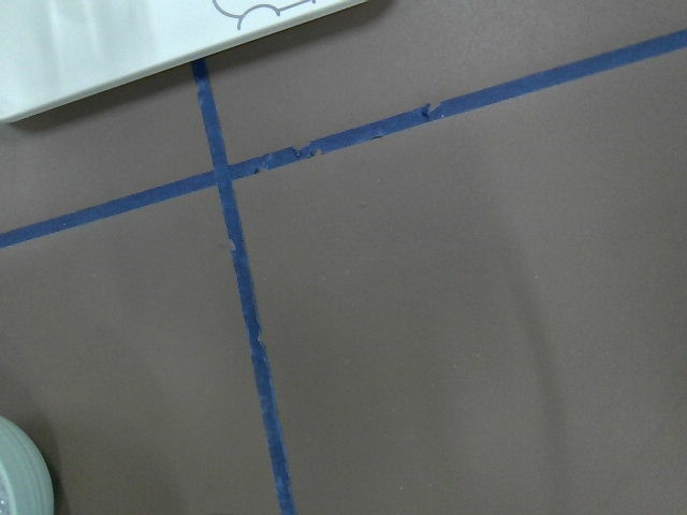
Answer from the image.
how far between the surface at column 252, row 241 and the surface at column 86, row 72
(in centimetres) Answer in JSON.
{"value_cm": 16.7}
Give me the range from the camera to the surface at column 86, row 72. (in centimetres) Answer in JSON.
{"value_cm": 33.3}
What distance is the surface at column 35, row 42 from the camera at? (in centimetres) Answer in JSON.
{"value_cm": 34.4}
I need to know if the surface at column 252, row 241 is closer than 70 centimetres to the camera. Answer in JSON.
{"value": true}
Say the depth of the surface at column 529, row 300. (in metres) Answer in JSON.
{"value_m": 0.272}
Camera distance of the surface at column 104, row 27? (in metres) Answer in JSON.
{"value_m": 0.335}
